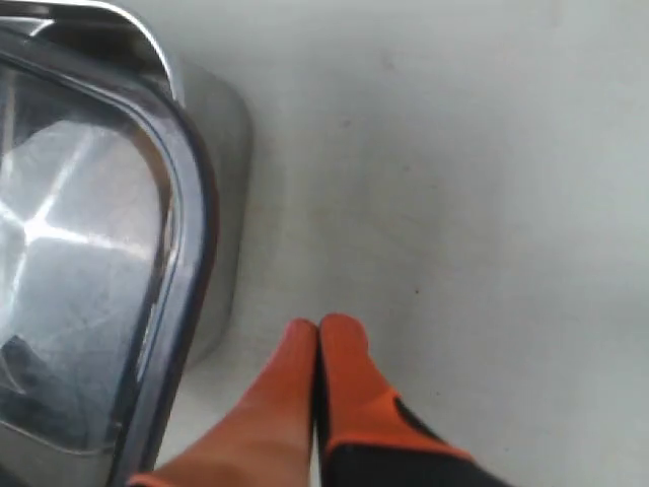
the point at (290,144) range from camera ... 20.5 centimetres
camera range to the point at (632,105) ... 15.8 centimetres
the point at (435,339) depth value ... 18.7 centimetres
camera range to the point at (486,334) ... 17.9 centimetres
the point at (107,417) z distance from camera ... 15.8 centimetres
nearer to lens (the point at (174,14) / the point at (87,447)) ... The point at (87,447)
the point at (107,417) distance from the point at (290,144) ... 11.7 centimetres
